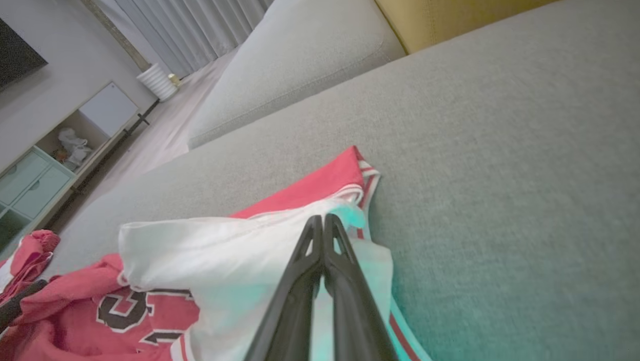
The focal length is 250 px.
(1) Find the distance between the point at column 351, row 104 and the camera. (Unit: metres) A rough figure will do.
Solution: 0.29 m.
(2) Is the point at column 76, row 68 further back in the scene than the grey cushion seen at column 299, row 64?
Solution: Yes.
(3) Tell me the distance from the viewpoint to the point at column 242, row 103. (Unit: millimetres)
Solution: 588 mm.
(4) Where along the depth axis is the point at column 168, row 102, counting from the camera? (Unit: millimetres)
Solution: 3084 mm.
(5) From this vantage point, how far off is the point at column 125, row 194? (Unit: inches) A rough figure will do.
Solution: 17 in.
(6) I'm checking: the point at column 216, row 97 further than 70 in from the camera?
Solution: No.
